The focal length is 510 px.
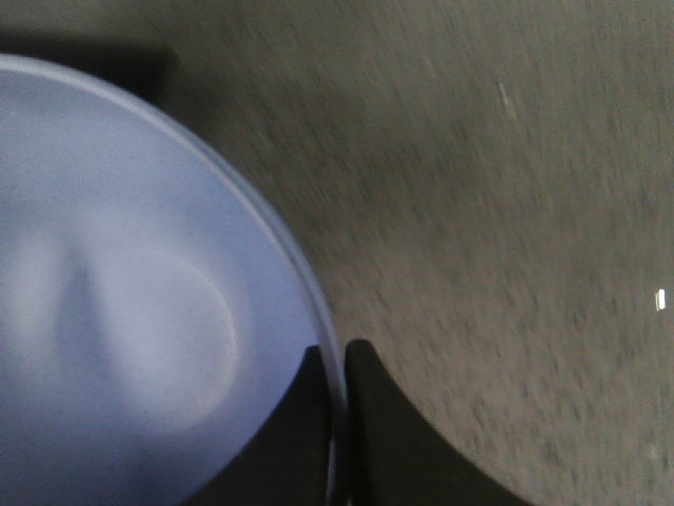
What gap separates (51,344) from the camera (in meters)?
0.151

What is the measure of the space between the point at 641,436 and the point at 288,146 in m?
0.238

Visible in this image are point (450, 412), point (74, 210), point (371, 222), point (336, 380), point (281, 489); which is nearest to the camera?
point (281, 489)

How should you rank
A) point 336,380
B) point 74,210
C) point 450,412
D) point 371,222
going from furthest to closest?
point 371,222, point 450,412, point 74,210, point 336,380

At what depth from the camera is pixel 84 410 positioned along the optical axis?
151mm

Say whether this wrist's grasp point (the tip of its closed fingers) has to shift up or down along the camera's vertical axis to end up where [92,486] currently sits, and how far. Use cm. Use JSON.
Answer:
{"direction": "down", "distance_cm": 3.8}

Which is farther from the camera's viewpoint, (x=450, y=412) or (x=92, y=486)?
(x=450, y=412)

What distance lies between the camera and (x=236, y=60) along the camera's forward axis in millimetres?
320

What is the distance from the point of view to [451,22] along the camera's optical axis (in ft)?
1.015

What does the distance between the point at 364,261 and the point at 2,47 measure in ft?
0.898

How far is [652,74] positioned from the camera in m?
0.287

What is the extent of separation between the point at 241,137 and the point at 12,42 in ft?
0.556

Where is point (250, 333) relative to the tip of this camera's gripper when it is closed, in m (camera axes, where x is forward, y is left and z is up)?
(0.027, 0.026, 0.006)

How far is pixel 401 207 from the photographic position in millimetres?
286

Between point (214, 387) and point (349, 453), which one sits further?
point (214, 387)

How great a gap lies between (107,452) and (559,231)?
23.1cm

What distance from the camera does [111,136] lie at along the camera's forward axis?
123 millimetres

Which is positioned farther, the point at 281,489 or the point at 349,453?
the point at 349,453

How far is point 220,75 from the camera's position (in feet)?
1.043

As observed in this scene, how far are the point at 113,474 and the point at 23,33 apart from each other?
309 millimetres

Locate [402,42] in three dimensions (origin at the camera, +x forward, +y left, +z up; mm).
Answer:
(310, -37, 119)

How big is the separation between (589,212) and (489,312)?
2.98 inches

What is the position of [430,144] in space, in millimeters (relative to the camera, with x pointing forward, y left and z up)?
(293, -51, 55)

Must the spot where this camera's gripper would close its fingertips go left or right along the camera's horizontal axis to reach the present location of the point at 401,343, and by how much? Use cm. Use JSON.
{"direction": "right", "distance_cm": 3.1}

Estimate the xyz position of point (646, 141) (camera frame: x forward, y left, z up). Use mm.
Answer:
(279, -164, 54)

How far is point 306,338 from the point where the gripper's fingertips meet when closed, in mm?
17

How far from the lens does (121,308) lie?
0.150 meters
